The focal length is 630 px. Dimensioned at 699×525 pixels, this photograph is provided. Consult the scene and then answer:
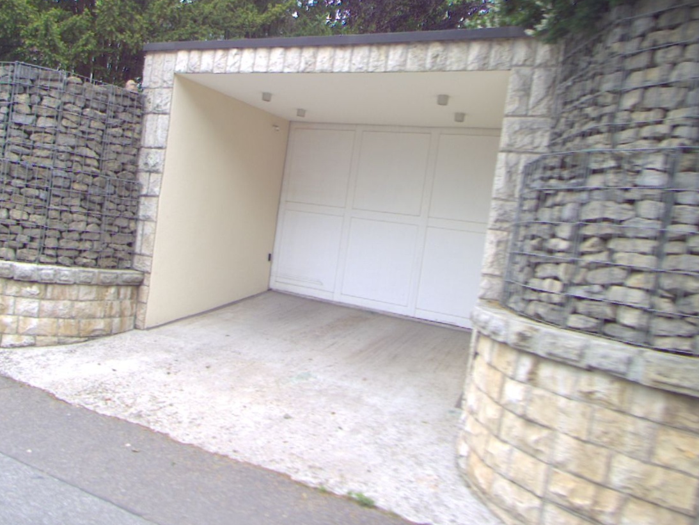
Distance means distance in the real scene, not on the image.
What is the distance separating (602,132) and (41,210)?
5402 mm

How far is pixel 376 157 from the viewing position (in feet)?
29.0

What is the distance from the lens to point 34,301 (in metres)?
6.34

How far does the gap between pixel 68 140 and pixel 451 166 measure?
469 centimetres

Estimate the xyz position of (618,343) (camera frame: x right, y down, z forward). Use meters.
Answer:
(1.45, 0.42, 3.57)

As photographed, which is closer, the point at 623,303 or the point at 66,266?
the point at 623,303

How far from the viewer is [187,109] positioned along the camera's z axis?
7461 mm

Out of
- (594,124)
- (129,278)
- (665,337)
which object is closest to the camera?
(665,337)

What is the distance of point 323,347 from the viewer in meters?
7.07

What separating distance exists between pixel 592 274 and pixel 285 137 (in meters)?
6.42

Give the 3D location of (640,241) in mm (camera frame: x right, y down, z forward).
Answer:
(1544, -109, 3531)

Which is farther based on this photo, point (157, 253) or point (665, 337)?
point (157, 253)

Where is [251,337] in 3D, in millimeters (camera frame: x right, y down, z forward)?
(-1168, 841, 7340)

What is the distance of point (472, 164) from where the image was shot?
8.21 metres

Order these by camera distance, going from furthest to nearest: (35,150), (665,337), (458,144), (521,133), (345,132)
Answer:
(345,132), (458,144), (35,150), (521,133), (665,337)

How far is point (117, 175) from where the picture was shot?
23.7 ft

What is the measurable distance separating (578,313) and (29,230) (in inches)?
214

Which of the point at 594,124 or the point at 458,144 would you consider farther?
the point at 458,144

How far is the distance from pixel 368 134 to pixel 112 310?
13.6 feet

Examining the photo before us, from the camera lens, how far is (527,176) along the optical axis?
15.2 feet

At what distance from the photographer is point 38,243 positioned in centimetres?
649

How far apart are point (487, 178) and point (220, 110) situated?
3491 mm

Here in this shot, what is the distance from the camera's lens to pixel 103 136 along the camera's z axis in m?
6.98
